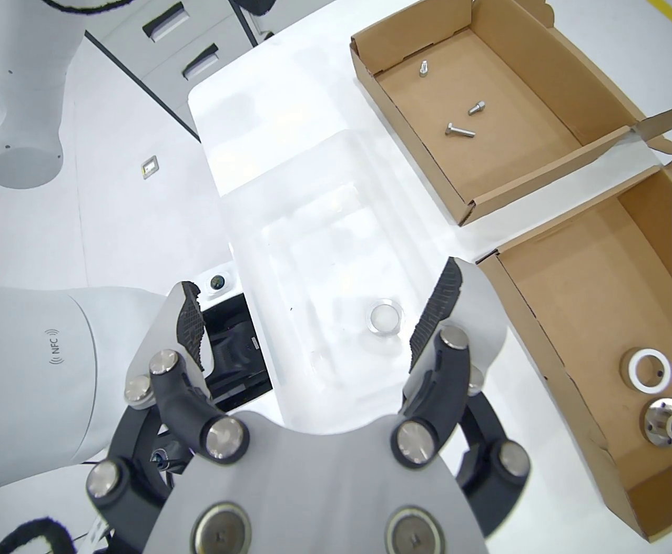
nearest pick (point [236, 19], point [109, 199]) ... point [236, 19]
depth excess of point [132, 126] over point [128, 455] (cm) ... 143.4
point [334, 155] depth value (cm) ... 33.4
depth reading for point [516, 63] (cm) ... 35.1
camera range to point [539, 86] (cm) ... 33.8
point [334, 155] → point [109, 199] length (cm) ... 182.8
